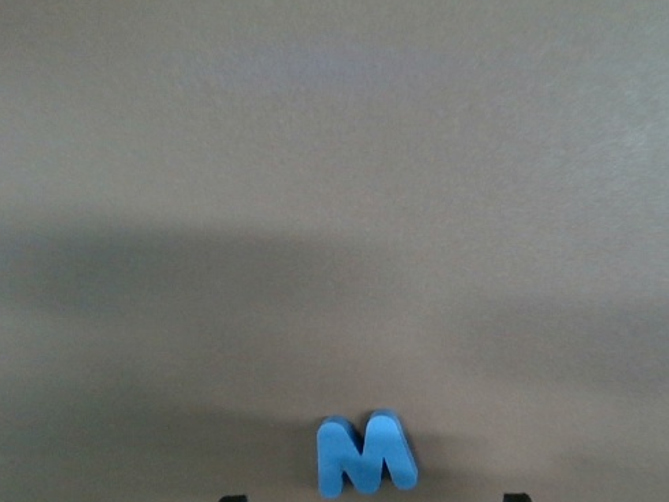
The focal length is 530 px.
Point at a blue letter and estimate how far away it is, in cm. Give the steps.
Location: (343, 452)
Endpoints: (318, 458), (409, 448)
Span in the image = √((409 − 318)² + (458 − 448)²) = 92 px
Actual span ≈ 3.5 cm
Distance = focal length × actual span / span in the image = 530 × 3.5 / 92 = 20.2 cm
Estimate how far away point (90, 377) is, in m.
0.208
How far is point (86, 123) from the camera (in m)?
0.189
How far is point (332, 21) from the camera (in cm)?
17.9
